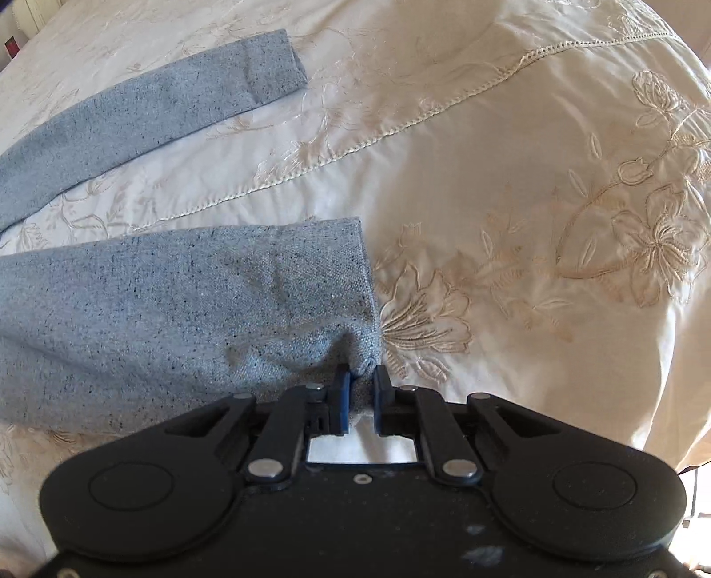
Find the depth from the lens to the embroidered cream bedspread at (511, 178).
The embroidered cream bedspread at (511, 178) sits about 6.9 inches away.

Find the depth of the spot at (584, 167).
The spot at (584, 167) sits about 5.5 inches away.

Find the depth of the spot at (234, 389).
The spot at (234, 389) sits about 5.0 inches away.

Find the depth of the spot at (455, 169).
The spot at (455, 169) sits about 7.8 inches away.

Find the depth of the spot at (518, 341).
The spot at (518, 341) sits about 6.4 inches away.

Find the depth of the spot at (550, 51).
The spot at (550, 51) sits about 6.4 inches away.

